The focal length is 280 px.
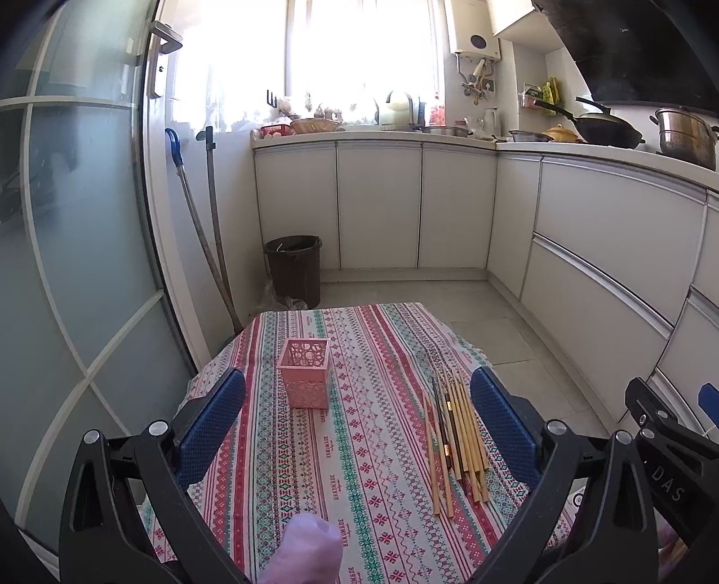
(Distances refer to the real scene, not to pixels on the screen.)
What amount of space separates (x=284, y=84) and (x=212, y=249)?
1.475 m

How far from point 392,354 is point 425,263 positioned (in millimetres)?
953

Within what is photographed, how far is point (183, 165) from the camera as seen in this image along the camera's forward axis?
552mm

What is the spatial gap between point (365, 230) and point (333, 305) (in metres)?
0.399

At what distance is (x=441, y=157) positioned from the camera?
1.164 metres

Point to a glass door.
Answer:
(68, 270)

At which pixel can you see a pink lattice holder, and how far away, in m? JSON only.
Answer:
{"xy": [304, 378], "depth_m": 0.403}

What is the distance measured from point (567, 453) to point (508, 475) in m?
0.365

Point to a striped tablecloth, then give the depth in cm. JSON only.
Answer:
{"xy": [369, 449], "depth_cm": 36.3}

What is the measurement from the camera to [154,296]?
1.359 feet

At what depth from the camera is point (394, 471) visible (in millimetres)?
327

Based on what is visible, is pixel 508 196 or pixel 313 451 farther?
pixel 508 196

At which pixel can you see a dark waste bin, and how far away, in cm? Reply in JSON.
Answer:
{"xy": [293, 270], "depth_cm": 111.7}

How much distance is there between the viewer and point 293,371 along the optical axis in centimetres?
39.5

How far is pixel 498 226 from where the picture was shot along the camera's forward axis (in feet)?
4.106

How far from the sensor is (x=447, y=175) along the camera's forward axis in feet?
3.950

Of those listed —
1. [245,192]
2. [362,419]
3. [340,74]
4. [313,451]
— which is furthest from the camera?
[340,74]

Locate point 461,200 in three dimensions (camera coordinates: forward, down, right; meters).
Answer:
(1.257, -0.461, 0.506)

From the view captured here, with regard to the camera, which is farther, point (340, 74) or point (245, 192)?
point (340, 74)

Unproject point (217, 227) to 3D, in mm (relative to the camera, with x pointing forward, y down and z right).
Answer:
(706, -188, -408)

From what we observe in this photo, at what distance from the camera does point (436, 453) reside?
350 mm
